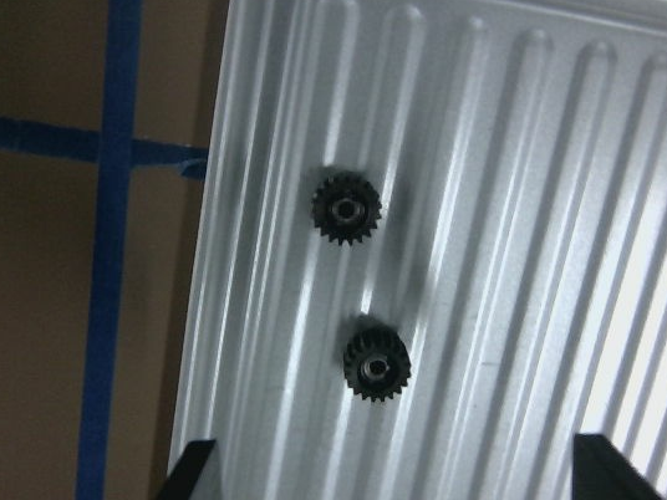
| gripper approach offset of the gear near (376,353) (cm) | 2.6 |
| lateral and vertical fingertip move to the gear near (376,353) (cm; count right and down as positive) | [-0.3, -1.9] |
